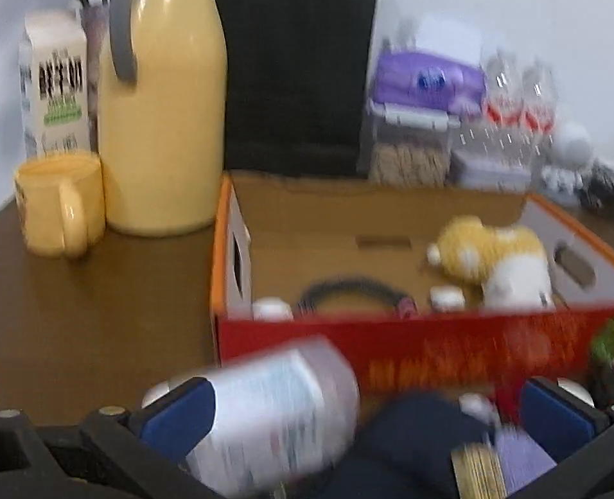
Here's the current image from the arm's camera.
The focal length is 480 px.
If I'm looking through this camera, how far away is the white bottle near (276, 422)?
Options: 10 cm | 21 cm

21 cm

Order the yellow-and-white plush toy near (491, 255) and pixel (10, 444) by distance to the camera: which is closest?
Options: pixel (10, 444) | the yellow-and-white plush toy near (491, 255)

pixel (10, 444)

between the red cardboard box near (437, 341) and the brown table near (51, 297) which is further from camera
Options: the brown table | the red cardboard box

the brown table

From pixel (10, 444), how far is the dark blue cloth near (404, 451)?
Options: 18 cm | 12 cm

18 cm

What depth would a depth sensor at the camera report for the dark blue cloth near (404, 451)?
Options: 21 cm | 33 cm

21 cm

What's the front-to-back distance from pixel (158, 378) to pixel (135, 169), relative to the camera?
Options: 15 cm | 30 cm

15 cm

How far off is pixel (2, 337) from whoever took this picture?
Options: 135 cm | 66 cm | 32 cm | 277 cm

32 cm

